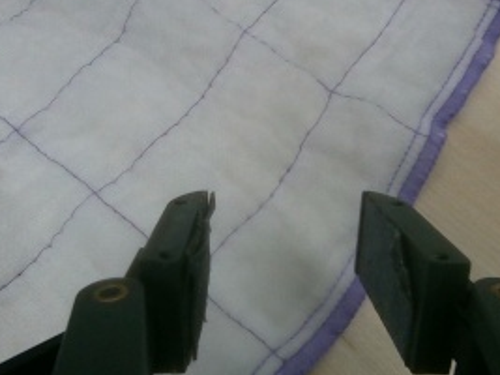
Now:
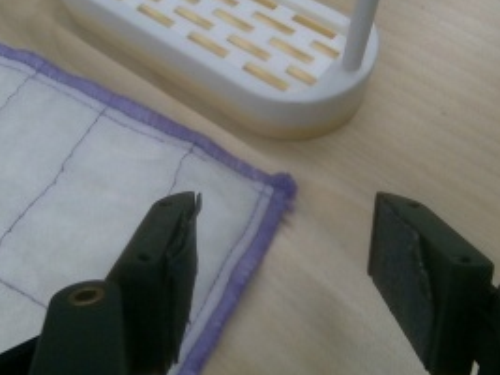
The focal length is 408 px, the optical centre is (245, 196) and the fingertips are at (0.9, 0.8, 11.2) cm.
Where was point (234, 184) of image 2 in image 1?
out of view
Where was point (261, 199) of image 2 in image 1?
[488, 10]
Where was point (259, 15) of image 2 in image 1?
out of view
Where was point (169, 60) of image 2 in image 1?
out of view
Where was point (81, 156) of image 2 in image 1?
out of view
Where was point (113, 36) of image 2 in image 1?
out of view
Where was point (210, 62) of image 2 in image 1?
out of view
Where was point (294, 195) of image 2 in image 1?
out of view
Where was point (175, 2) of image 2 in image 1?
out of view
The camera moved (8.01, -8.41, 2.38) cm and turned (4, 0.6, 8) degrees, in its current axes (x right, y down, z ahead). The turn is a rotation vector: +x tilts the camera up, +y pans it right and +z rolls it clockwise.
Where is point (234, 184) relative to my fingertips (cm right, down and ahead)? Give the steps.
Match in image 1: out of view, so can't triangulate
Depth ≈ 16.1 cm
Right of the camera = (x - centre x) × depth / focal length = (234 - 245) × 16.1 / 408 = -0.4 cm
Down from the camera = (y - centre y) × depth / focal length = (184 - 196) × 16.1 / 408 = -0.5 cm
Offset = (right, down, depth) - fingertips = (-0.4, -0.5, 16.1) - (0.9, 0.8, 11.2) = (-1.3, -1.3, 4.9) cm
Between the fingers? no
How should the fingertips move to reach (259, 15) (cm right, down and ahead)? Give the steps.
Match in image 1: out of view, so can't triangulate
Depth ≈ 18.4 cm
Right of the camera = (x - centre x) × depth / focal length = (259 - 245) × 18.4 / 408 = 0.6 cm
Down from the camera = (y - centre y) × depth / focal length = (15 - 196) × 18.4 / 408 = -8.2 cm
Offset = (right, down, depth) - fingertips = (0.6, -8.2, 18.4) - (0.9, 0.8, 11.2) = (-0.3, -9.0, 7.2) cm
Between the fingers? no
